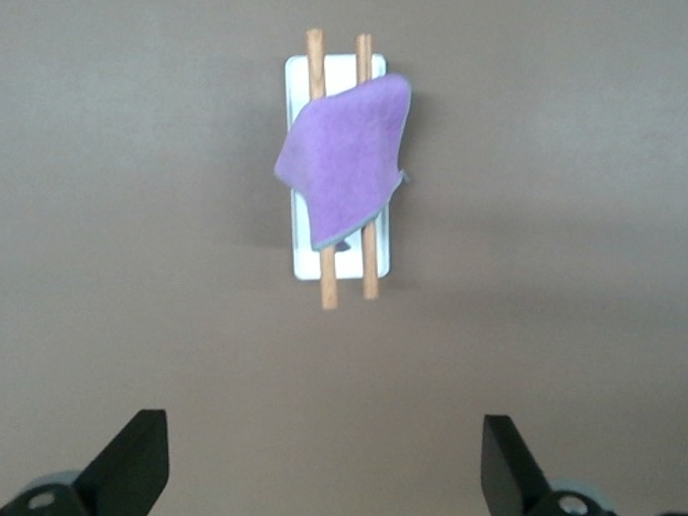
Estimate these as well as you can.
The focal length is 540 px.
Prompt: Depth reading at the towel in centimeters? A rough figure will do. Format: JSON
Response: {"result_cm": 46}

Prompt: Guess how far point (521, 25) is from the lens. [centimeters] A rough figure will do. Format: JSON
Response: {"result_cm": 56}

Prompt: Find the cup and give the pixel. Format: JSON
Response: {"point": null}

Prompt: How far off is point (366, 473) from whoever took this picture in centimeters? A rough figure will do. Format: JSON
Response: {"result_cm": 65}

